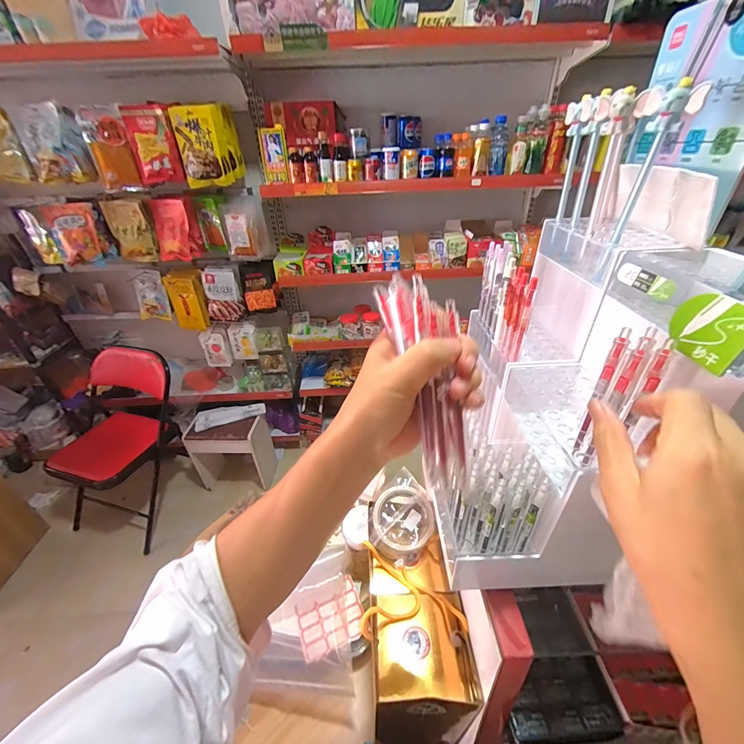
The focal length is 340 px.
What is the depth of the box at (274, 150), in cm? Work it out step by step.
Opposite edges: (270, 127), (278, 183)
Real size ≈ 21.5 cm
Size in pixels = sqrt((278 - 270)^2 + (183 - 127)^2) = 57 px
Depth = focal length * real size / size in pixels = 340 * 21.5 / 57 = 128.2 cm
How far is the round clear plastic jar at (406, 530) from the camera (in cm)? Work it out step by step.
Opposite edges: (402, 485), (402, 565)
Real size ≈ 12.9 cm
Size in pixels = 565 - 485 = 80 px
Depth = focal length * real size / size in pixels = 340 * 12.9 / 80 = 54.8 cm
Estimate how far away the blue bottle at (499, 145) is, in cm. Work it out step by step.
Opposite edges: (502, 114), (496, 175)
Real size ≈ 22.8 cm
Size in pixels = sqrt((502 - 496)^2 + (175 - 114)^2) = 61 px
Depth = focal length * real size / size in pixels = 340 * 22.8 / 61 = 127.1 cm
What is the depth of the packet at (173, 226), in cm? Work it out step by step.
Opposite edges: (165, 198), (179, 261)
Real size ≈ 26.2 cm
Size in pixels = sqrt((179 - 165)^2 + (261 - 198)^2) = 65 px
Depth = focal length * real size / size in pixels = 340 * 26.2 / 65 = 137.0 cm
